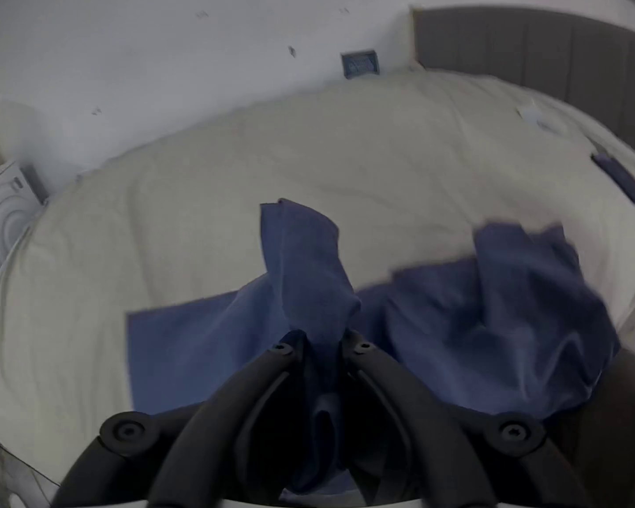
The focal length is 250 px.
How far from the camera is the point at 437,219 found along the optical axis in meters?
0.259

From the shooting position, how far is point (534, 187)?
0.255 metres

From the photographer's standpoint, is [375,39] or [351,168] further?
[375,39]

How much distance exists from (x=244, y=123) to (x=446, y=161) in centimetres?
52.0

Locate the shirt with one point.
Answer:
(300, 258)

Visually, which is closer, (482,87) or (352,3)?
(482,87)

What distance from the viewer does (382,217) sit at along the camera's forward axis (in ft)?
0.899

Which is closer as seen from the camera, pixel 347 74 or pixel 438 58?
pixel 438 58

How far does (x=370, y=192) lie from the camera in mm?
305

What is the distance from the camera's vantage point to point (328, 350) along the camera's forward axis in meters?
0.097

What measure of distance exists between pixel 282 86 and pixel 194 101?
0.410m

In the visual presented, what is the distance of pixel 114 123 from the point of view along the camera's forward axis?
82.8 centimetres

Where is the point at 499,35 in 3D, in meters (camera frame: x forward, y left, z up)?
(0.419, -0.567, 0.640)

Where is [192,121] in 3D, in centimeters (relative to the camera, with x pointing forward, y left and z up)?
(95.5, 58.2, 59.3)

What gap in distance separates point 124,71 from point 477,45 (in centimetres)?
143.2

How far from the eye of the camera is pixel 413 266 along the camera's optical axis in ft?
0.721

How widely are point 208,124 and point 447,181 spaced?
0.729 meters

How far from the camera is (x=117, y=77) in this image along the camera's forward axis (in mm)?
686
